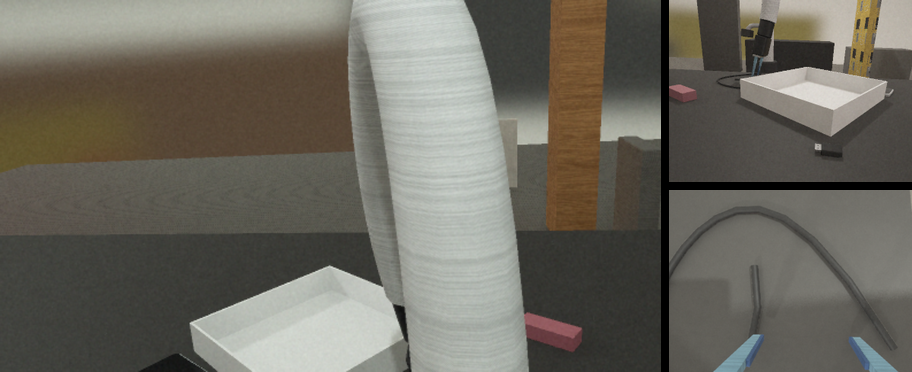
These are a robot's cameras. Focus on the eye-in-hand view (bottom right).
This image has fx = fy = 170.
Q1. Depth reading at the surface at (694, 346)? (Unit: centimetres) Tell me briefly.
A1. In this image, the depth of the surface at (694, 346) is roughly 14.0 centimeters.

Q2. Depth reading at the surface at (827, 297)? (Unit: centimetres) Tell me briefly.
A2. In this image, the depth of the surface at (827, 297) is roughly 12.8 centimeters.

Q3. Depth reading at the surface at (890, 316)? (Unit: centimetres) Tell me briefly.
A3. In this image, the depth of the surface at (890, 316) is roughly 11.9 centimeters.

